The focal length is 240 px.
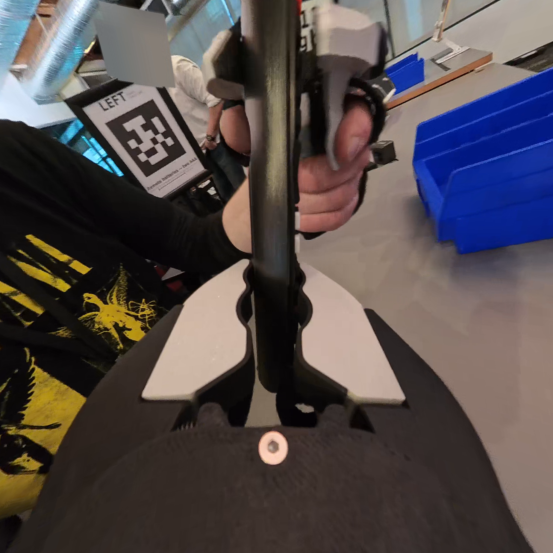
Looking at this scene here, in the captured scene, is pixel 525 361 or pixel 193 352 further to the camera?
pixel 525 361

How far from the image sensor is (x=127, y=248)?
0.38 meters

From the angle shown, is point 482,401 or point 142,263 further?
point 142,263

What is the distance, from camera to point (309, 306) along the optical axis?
3.75 inches

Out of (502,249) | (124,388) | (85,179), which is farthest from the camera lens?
(85,179)

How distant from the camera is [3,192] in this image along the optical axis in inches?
10.59

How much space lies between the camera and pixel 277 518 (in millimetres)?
40

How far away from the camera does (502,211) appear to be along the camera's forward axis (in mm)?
229

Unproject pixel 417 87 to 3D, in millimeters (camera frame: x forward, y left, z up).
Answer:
(1399, -800, 1069)

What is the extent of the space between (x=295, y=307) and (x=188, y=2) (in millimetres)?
5615

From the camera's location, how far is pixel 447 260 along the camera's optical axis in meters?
0.27

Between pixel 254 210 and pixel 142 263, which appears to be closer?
pixel 254 210

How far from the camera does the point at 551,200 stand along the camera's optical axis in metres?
0.21

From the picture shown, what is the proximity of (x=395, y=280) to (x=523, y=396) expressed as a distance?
0.15 meters

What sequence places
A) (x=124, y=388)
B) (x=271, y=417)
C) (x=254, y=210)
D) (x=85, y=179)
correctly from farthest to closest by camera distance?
1. (x=85, y=179)
2. (x=271, y=417)
3. (x=254, y=210)
4. (x=124, y=388)

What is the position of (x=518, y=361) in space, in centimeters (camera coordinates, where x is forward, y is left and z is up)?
(17.4, -17.3, -6.1)

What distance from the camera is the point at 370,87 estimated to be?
11.4 centimetres

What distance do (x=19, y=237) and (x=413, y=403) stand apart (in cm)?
39.7

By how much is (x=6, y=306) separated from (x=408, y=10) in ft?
17.29

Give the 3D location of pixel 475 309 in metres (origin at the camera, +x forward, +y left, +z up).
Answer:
(0.216, -0.177, -0.030)

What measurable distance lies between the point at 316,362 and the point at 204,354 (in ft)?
0.11

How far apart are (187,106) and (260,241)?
1922mm

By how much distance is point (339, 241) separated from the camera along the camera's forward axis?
0.41 meters
